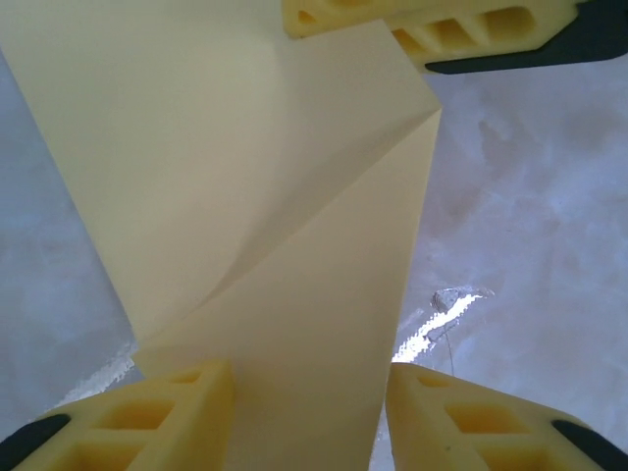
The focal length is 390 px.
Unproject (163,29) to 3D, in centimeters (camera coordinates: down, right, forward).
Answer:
(-5.6, -3.9, 10.3)

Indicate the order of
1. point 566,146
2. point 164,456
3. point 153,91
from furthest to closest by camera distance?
1. point 566,146
2. point 153,91
3. point 164,456

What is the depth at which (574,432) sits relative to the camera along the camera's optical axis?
0.199 feet

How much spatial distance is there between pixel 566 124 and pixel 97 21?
0.503 feet

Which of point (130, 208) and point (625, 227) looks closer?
point (130, 208)

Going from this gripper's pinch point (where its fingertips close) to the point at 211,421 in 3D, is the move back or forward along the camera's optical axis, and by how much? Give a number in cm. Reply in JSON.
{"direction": "back", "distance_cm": 1.7}

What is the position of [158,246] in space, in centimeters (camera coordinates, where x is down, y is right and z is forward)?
(0.2, -4.2, 10.9)

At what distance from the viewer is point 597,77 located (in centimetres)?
13.7

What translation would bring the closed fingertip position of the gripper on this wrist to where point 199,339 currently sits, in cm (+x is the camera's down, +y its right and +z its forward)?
(-0.8, -2.9, 0.7)

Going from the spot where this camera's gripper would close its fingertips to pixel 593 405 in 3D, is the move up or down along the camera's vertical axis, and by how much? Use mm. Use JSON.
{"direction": "down", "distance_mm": 23}

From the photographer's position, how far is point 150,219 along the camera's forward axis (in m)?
0.109

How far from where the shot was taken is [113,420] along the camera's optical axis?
68 millimetres

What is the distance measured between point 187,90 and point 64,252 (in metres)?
0.057

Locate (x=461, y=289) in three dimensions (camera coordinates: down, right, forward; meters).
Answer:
(0.017, 0.050, 0.126)

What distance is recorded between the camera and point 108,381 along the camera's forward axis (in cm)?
10.9

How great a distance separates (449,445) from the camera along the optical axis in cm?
5.7

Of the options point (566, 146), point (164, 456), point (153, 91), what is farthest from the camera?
point (566, 146)

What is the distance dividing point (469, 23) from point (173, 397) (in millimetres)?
86

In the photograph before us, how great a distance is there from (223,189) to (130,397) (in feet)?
0.184

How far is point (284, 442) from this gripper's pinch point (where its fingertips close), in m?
0.018

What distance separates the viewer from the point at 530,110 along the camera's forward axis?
0.133m

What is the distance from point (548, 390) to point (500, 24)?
118 millimetres

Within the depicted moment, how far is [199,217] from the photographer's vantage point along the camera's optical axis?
10.7 cm

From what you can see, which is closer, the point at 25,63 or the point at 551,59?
the point at 551,59

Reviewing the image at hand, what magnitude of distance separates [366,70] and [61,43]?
0.086 metres

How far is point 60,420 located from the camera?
0.063 metres
